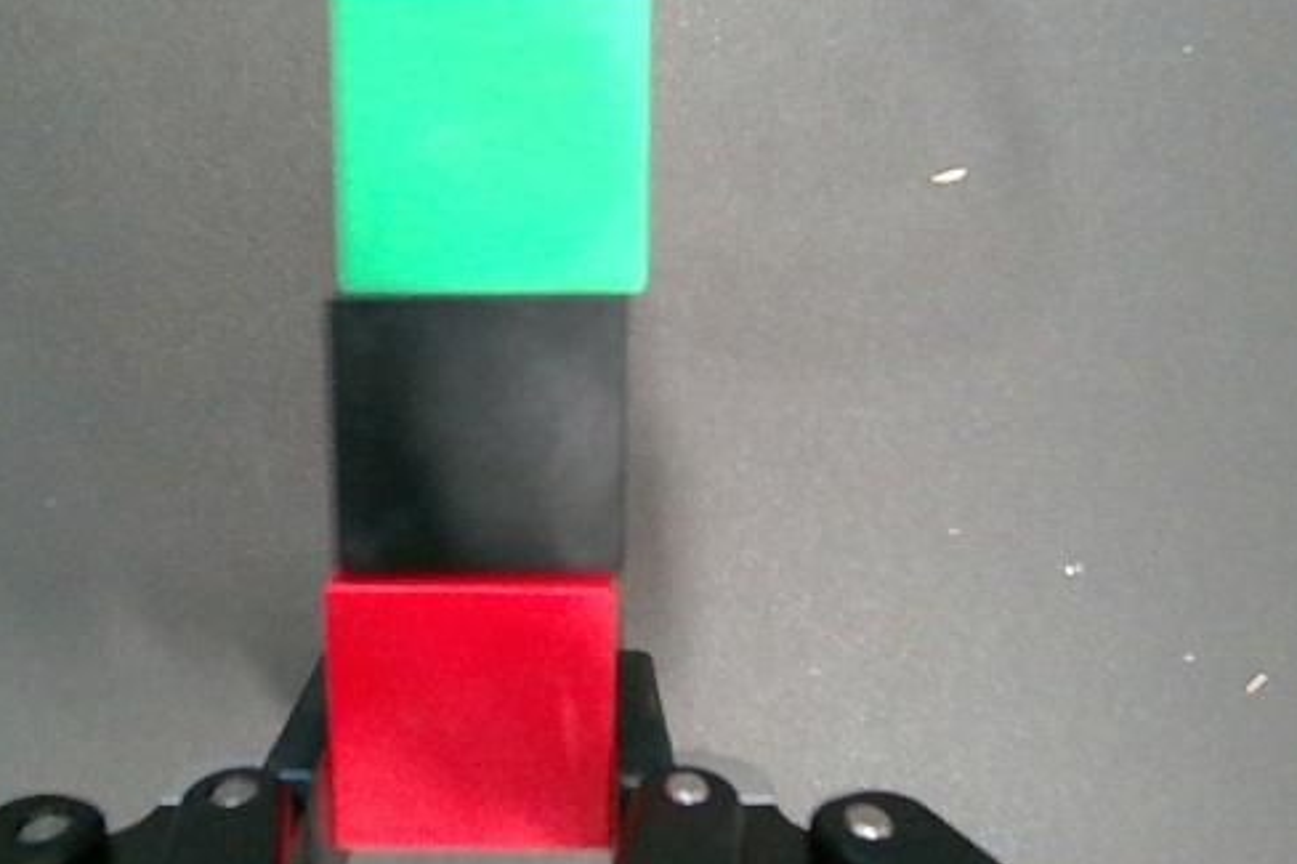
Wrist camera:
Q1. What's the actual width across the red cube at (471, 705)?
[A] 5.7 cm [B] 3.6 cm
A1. B

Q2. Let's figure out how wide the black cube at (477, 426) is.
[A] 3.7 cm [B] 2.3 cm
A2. A

